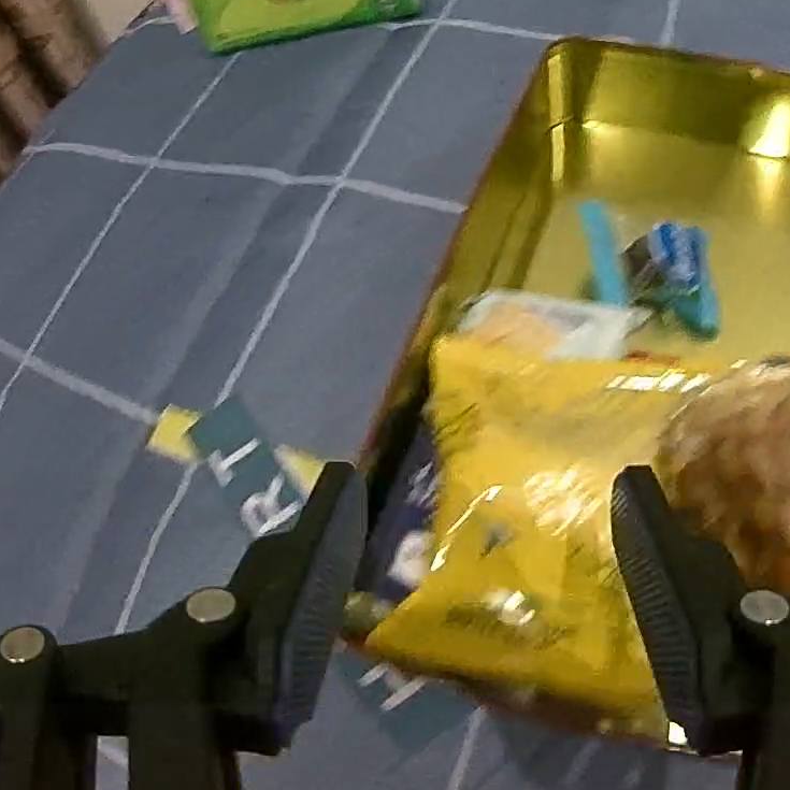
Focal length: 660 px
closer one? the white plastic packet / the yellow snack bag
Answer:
It's the yellow snack bag.
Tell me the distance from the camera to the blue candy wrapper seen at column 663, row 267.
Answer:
The camera is 21.9 cm from the blue candy wrapper seen at column 663, row 267.
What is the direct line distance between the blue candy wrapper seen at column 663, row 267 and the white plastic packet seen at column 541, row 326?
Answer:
About 4.9 cm.
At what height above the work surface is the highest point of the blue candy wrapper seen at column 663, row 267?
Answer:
It reaches 2.6 cm.
